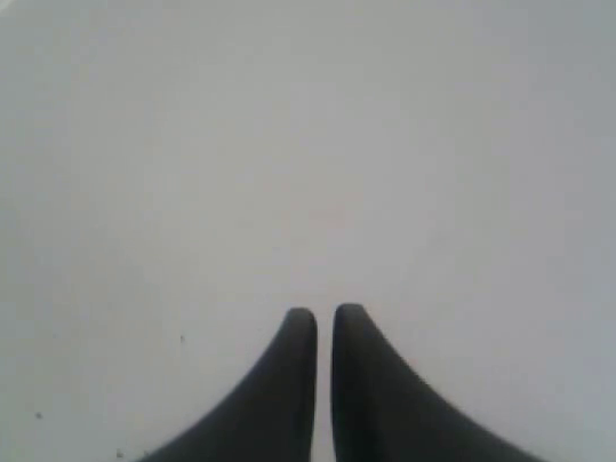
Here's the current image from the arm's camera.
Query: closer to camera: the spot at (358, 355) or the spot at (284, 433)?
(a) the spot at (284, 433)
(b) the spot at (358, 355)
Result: (a)
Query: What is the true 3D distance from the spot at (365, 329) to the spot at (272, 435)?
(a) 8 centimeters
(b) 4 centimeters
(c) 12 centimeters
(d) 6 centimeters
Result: (b)
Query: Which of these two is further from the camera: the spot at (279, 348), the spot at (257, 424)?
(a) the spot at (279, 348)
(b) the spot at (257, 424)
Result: (a)
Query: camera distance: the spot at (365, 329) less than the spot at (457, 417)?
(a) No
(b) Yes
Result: (a)
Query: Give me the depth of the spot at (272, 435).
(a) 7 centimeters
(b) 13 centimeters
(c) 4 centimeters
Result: (a)
